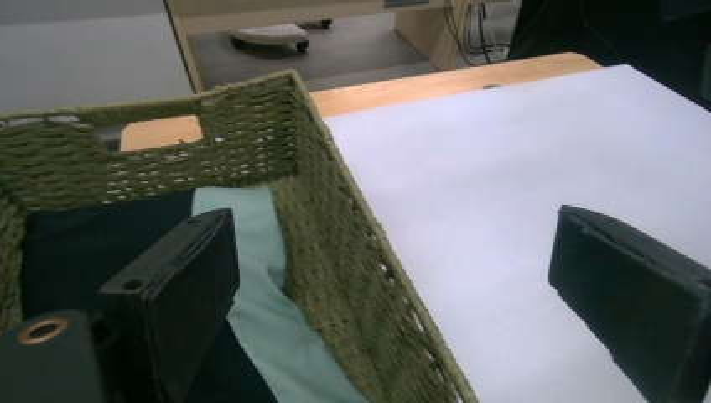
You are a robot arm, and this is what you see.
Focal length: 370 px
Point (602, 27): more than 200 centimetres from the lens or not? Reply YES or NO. NO.
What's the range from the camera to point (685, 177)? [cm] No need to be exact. Approximately 43 centimetres.
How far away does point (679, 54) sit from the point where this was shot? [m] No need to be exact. Approximately 1.01 metres.
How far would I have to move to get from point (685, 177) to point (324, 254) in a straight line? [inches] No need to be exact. Approximately 17 inches.
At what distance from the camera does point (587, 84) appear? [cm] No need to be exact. Approximately 57 centimetres.
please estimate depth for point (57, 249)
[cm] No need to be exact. Approximately 25 centimetres.
